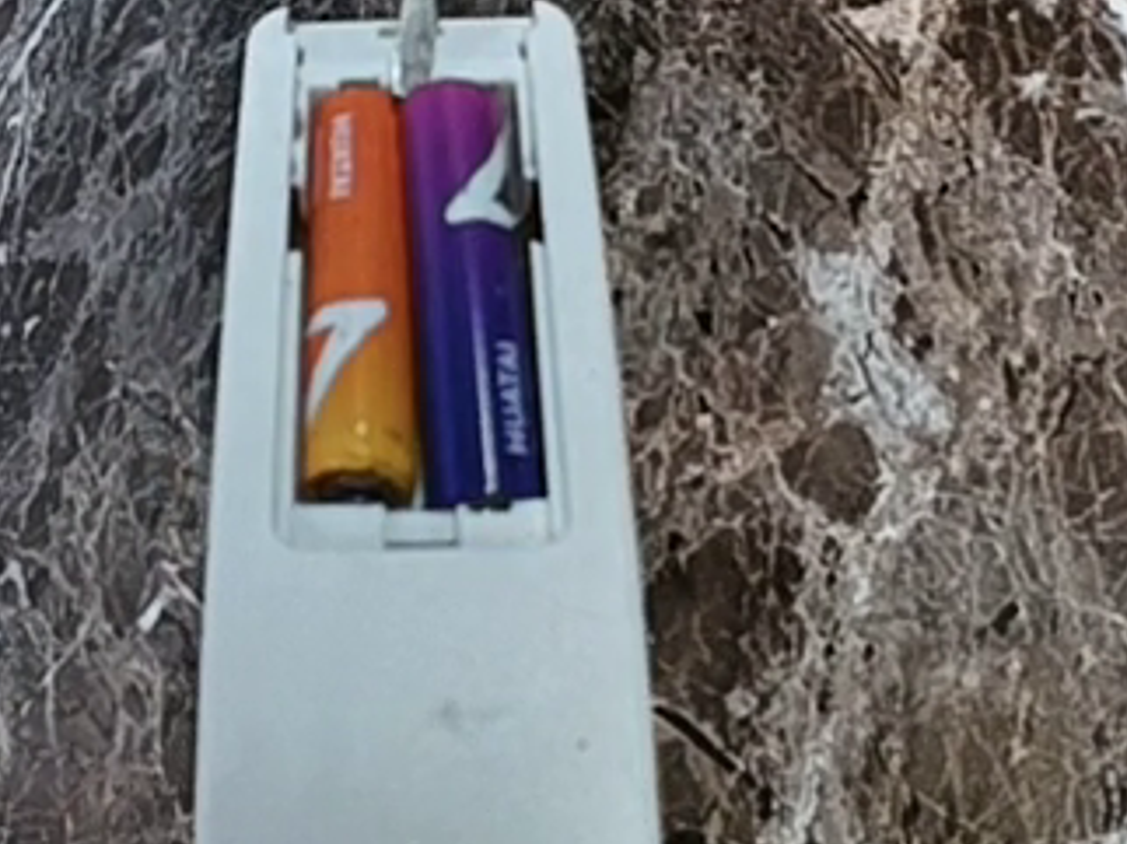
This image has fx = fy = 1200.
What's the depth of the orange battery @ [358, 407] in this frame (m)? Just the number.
0.102
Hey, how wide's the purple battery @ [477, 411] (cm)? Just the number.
1.0
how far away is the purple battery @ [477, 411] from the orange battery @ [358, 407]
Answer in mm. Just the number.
10
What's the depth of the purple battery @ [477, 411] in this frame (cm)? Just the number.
10.2
